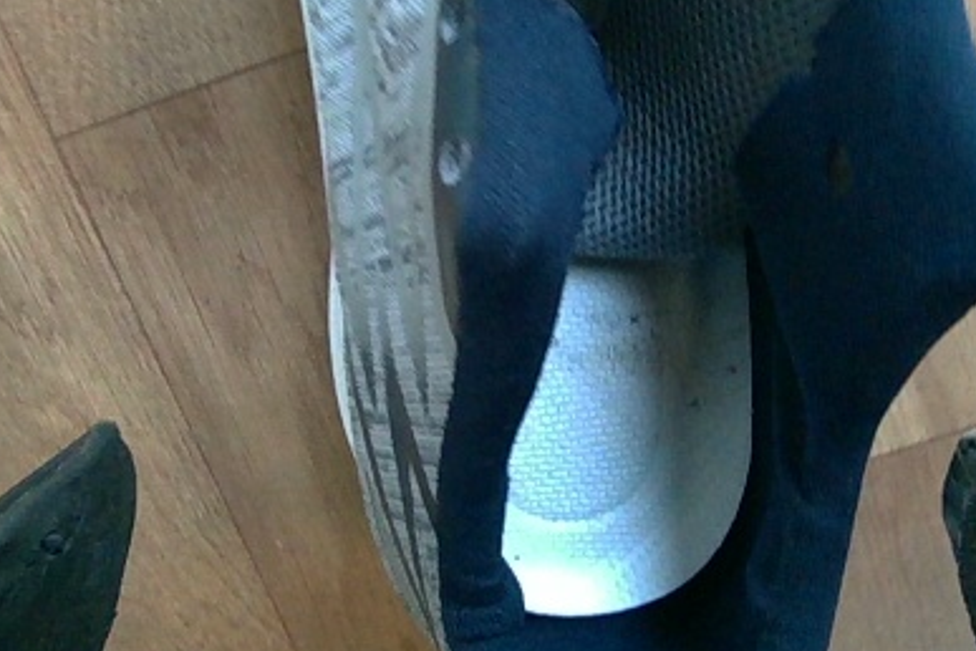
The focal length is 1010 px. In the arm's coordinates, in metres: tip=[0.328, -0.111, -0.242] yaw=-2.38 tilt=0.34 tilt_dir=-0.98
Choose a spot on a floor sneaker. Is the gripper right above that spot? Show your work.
Floor sneaker: at (644, 134)
Where the gripper would land: (522, 443)
Error right in the picture ≈ 0.025 m
Error up in the picture ≈ 0.029 m
Picture right, in the arm's axes = (cos(yaw), sin(yaw)) = (cos(-2.38), sin(-2.38)) = (-0.724, -0.690)
Picture up, in the arm's axes = (-sin(yaw), cos(yaw)) = (0.690, -0.724)
Move = error right × picture right + error up × picture up = 0.025 × (-0.724, -0.690) + 0.029 × (0.690, -0.724) = (0.002, -0.038) m
Goal = tip + move = (0.328, -0.111) + (0.002, -0.038) = (0.330, -0.149) m
Length of the move = √(0.002² + (-0.038)²) = 0.038 m
Lined up (within 0.02 m)? 0.038 ≥ 0.02, so no
